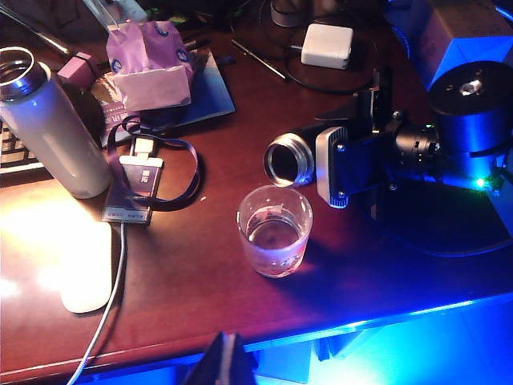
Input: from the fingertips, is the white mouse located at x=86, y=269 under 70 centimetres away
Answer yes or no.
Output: yes
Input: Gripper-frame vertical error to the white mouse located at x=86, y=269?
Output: 21.4 centimetres down
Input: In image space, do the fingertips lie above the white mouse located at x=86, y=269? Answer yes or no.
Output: no
